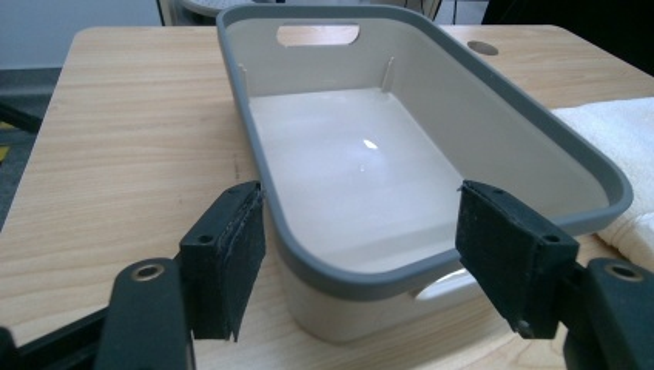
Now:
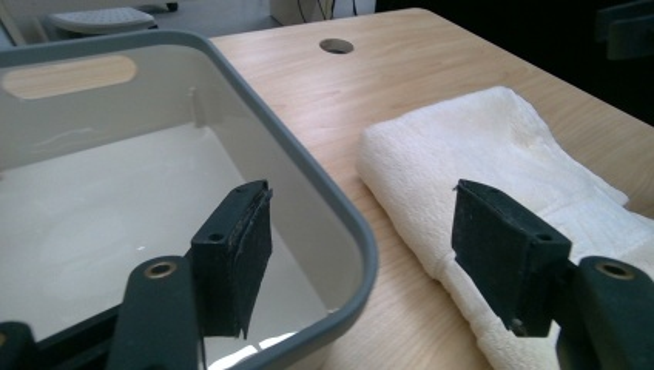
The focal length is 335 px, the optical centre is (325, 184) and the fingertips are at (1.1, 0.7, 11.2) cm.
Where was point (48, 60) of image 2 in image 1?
[304, 18]
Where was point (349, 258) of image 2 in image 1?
[583, 190]
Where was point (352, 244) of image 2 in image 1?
[593, 183]
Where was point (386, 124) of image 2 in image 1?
[567, 109]
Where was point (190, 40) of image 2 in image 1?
[409, 18]
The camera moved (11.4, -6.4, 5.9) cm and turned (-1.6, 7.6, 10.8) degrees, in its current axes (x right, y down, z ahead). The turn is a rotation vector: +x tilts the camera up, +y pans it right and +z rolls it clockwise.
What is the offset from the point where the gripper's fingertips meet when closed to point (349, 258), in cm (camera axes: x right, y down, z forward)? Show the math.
Match in image 1: (583, 190)
Lens distortion: small
Without the rotation = (583, 190) rotated by (1.6, -7.6, -10.8) degrees = (515, 140)
Parallax in x = 515 − 349 = 166 px
Pixels from centre = 515 − 325 = 190 px
Depth = (focal length × move right − pixels from centre × move ahead) ÷ parallax = (335 × 11.4 − 190 × 5.9) ÷ 166 = (3819 − 1121) ÷ 166 = 2698 ÷ 166 = 16.3 cm
Right of the camera = (x − centre x) × depth ÷ focal length = (349 − 325) × 16.3 ÷ 335 = 1.2 cm
Down from the camera = (y − centre y) × depth ÷ focal length = (258 − 184) × 16.3 ÷ 335 = 3.6 cm
Offset = (right, down, depth) − fingertips = (1.2, 3.6, 16.3) − (1.1, 0.7, 11.2) = (0.1, 2.9, 5.1) cm
Between the fingers? no
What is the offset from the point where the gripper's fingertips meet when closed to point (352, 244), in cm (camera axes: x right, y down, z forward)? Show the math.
Match in image 1: (593, 183)
Lens distortion: small
Without the rotation = (593, 183) rotated by (1.6, -7.6, -10.8) degrees = (522, 132)
Parallax in x = 522 − 352 = 170 px
Pixels from centre = 522 − 325 = 197 px
Depth = (focal length × move right − pixels from centre × move ahead) ÷ parallax = (335 × 11.4 − 197 × 5.9) ÷ 170 = (3819 − 1162.3) ÷ 170 = 2656.7 ÷ 170 = 15.6 cm
Right of the camera = (x − centre x) × depth ÷ focal length = (352 − 325) × 15.6 ÷ 335 = 1.3 cm
Down from the camera = (y − centre y) × depth ÷ focal length = (244 − 184) × 15.6 ÷ 335 = 2.8 cm
Offset = (right, down, depth) − fingertips = (1.3, 2.8, 15.6) − (1.1, 0.7, 11.2) = (0.2, 2.1, 4.4) cm
Between the fingers? no
